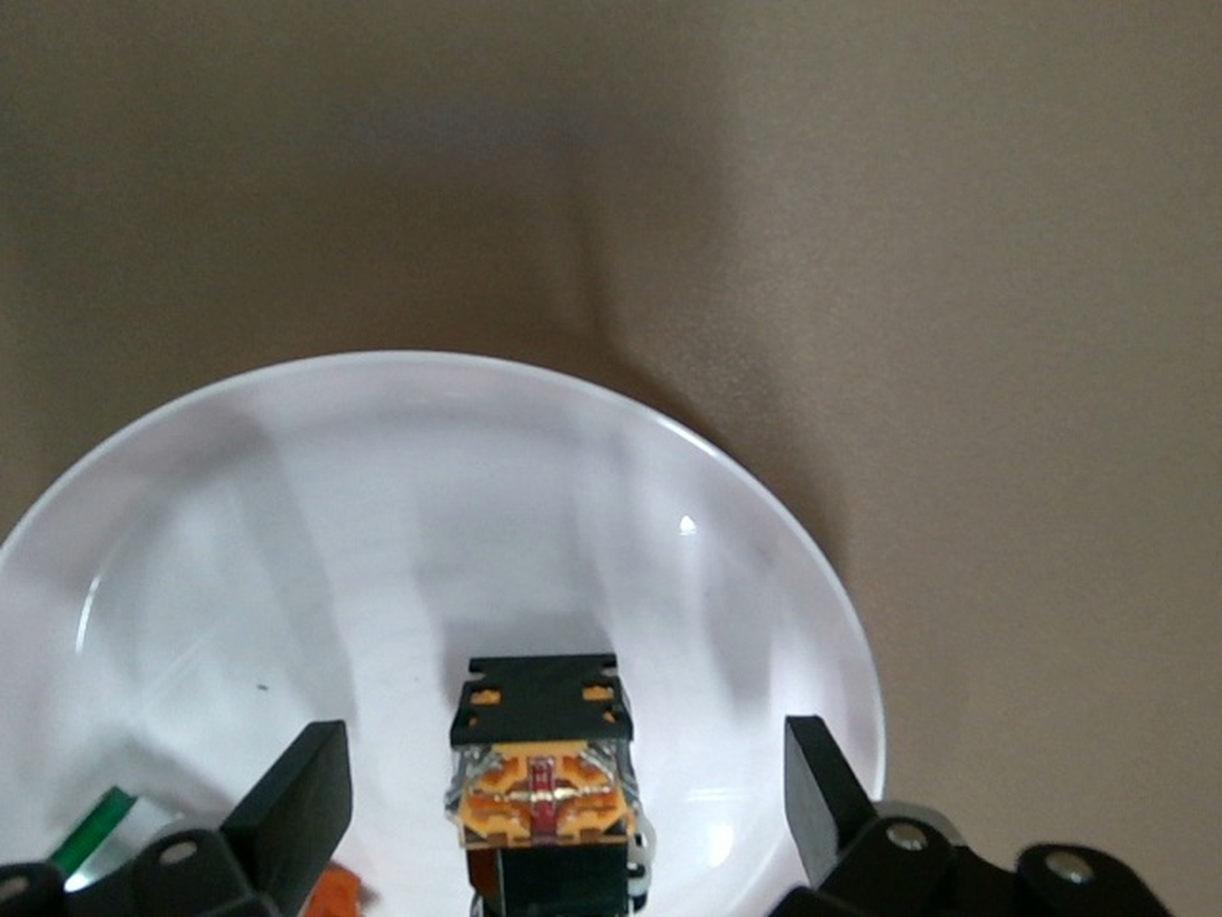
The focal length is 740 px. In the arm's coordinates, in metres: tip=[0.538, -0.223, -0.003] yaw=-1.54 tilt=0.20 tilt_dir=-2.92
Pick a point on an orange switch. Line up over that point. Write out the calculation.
Orange switch: at (539, 765)
Going straight down, the gripper lands at: (566, 730)
Offset right in the image: about -0.004 m
Offset up in the image: about 0.015 m (as if seen from straight overhead; perspective puts the point's pixel below the landing spot)
Image right, in the arm's axes = (cos(yaw), sin(yaw)) = (cos(-1.54), sin(-1.54)) = (0.031, -1.000)
Image up, in the arm's axes = (-sin(yaw), cos(yaw)) = (1.000, 0.031)
Move = offset right * image right + offset up * image up = -0.004 * (0.031, -1.000) + 0.015 * (1.000, 0.031) = (0.015, 0.004) m
New position = tip + move = (0.538, -0.223) + (0.015, 0.004) = (0.553, -0.219) m
Distance to move = sqrt(0.015^2 + 0.004^2) = 0.016 m
Lined up before moving (within 0.02 m)? 0.016 < 0.02, so yes
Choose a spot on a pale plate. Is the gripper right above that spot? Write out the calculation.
Pale plate: at (382, 497)
Going straight down, the gripper lands at: (566, 730)
Offset right in the image: about -0.033 m
Offset up in the image: about 0.057 m
Image right, in the arm's axes = (cos(yaw), sin(yaw)) = (cos(-1.54), sin(-1.54)) = (0.031, -1.000)
Image up, in the arm's axes = (-sin(yaw), cos(yaw)) = (1.000, 0.031)
Move = offset right * image right + offset up * image up = -0.033 * (0.031, -1.000) + 0.057 * (1.000, 0.031) = (0.056, 0.035) m
New position = tip + move = (0.538, -0.223) + (0.056, 0.035) = (0.594, -0.188) m
Distance to move = sqrt(0.056^2 + 0.035^2) = 0.066 m
Lined up (within 0.02 m)? 0.066 >= 0.02, so no
